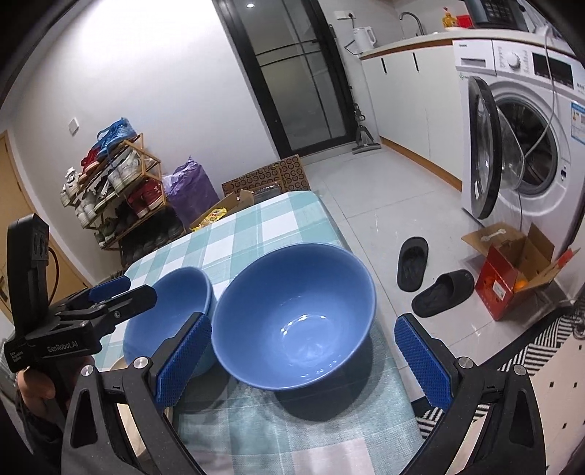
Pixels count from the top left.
Distance of pixel 312,426 from camera < 0.27 m? Reply YES or NO.
YES.
Tell me the distance from the viewpoint to pixel 399,109. Roughly is fine.
Measured from the camera, pixel 399,109 is 1.2 m away.
Could you tell me how far apart pixel 312,426 and pixel 452,293 really are? Roughly is fine.
Pixel 312,426 and pixel 452,293 sit about 0.7 m from each other.
What's the camera-distance offset of pixel 381,105 beyond pixel 452,293? Roughly is fine.
The depth of pixel 381,105 exceeds that of pixel 452,293 by 0.8 m.
Camera-to-pixel 255,159 range? Roughly is fine.
From the lens, pixel 255,159 is about 1.2 m away.
Is pixel 362,209 in front of pixel 387,326, as seen from the camera? Reply YES or NO.
NO.
